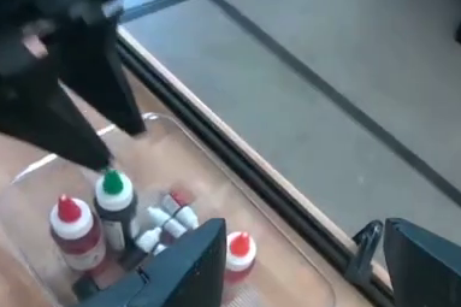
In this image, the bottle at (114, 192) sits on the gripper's left.
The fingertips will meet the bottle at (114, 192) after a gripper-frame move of 13.6 cm to the left, 6.4 cm down and 18.1 cm forward.
